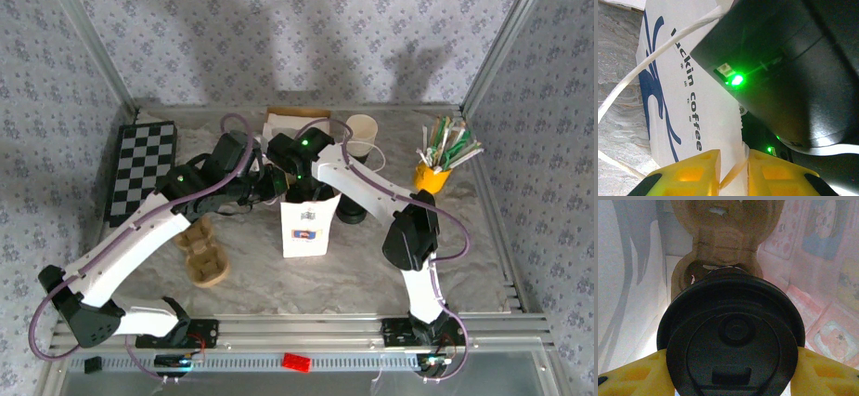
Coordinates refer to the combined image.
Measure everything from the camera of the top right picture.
Do you think the point at [624, 136] or the point at [777, 28] is closer to the camera? Tell me briefly.

Pretty sure it's the point at [777, 28].

How far is the point at [621, 175] from where the picture was taken in m? Tell me briefly.

Estimated at 0.287 m.

Judge whether the point at [619, 108] lies more than 0.1 m away from the camera.

yes

How far away from the viewer does the point at [719, 155] sit in m? Tell me briefly.

About 0.084 m.

Need depth of the point at [835, 184] from the camera. Answer in m. Tell me briefly.

About 0.080 m.

At what distance from the camera does the point at [848, 182] appear in m? Tell me briefly.

The point at [848, 182] sits about 0.075 m away.

